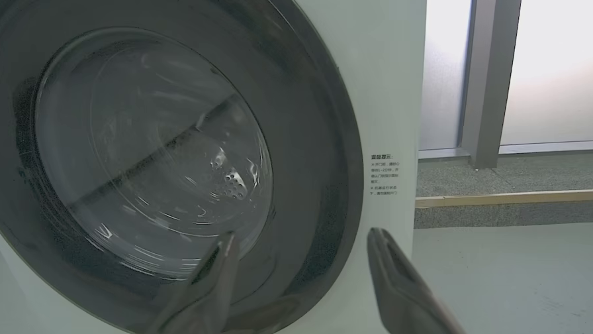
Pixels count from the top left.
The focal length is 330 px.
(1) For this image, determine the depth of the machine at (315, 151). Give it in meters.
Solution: approx. 0.323 m
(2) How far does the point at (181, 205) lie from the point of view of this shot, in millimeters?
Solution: approx. 470 mm
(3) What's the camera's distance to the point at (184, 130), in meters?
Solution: approx. 0.415 m
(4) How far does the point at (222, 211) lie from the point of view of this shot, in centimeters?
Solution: approx. 45.3 cm
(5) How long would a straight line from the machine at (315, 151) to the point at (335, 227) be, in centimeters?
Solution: approx. 8.4 cm
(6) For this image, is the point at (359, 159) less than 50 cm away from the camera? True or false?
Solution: true
